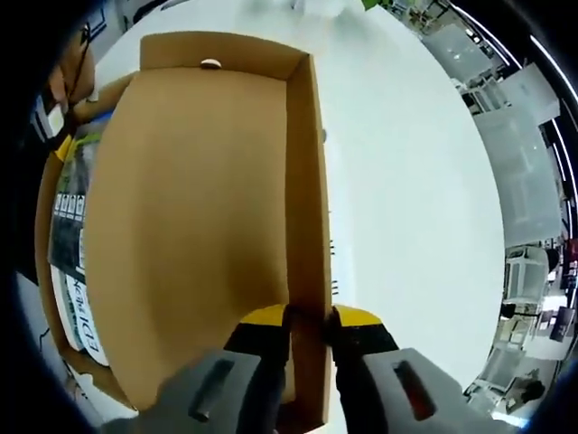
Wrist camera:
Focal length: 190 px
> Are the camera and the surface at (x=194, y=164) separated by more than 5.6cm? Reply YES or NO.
YES.
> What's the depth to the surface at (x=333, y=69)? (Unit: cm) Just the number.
22.8
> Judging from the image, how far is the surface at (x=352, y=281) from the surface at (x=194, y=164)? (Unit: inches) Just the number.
7.2
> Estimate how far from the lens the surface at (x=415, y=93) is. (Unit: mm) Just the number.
275
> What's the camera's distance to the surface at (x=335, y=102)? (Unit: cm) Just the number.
21.5
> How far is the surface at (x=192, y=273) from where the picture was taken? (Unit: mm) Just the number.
114
